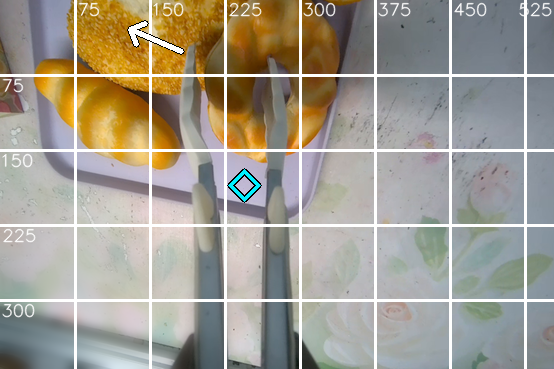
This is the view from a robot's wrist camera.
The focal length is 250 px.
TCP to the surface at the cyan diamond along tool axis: 6.4 in.
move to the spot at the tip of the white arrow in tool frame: Left: 2.8 in / up: 4.3 in / forward: 5.4 in.
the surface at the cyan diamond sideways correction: Right: 0.3 in.
